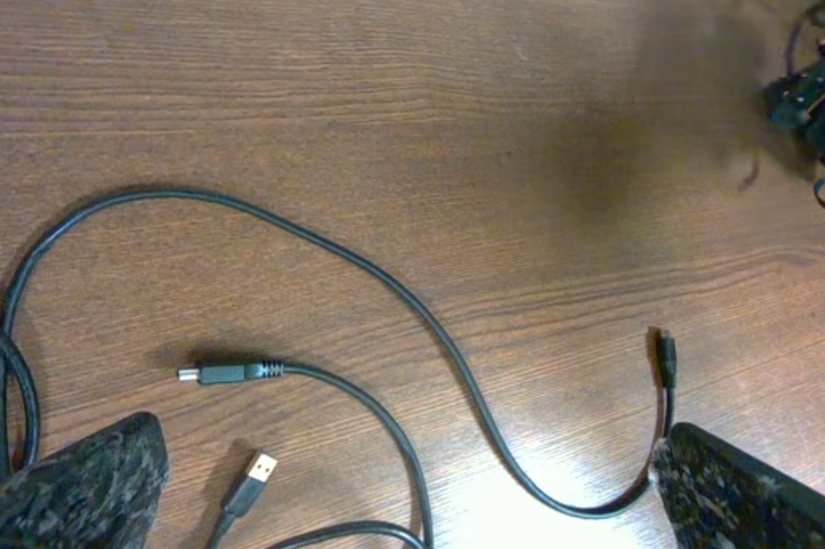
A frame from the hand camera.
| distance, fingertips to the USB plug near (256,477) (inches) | 7.9 |
